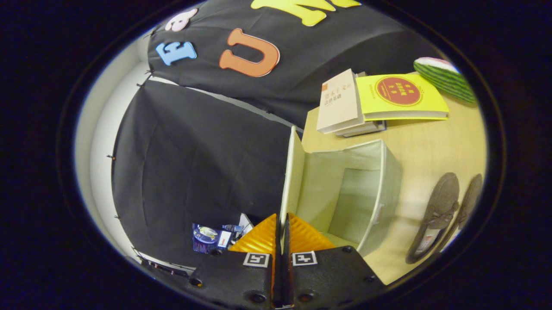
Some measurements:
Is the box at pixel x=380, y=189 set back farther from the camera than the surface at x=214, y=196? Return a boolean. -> False
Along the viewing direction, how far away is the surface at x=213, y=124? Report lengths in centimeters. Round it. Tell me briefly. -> The depth of the surface at x=213, y=124 is 88 centimeters.
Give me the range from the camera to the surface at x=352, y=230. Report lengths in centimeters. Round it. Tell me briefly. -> Measured from the camera, the surface at x=352, y=230 is 32 centimeters away.
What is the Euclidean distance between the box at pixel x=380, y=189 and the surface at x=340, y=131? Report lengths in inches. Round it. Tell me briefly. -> Straight-line distance, the box at pixel x=380, y=189 to the surface at x=340, y=131: 12 inches.
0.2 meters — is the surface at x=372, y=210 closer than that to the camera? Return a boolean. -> False
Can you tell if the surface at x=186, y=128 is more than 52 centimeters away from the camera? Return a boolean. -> True
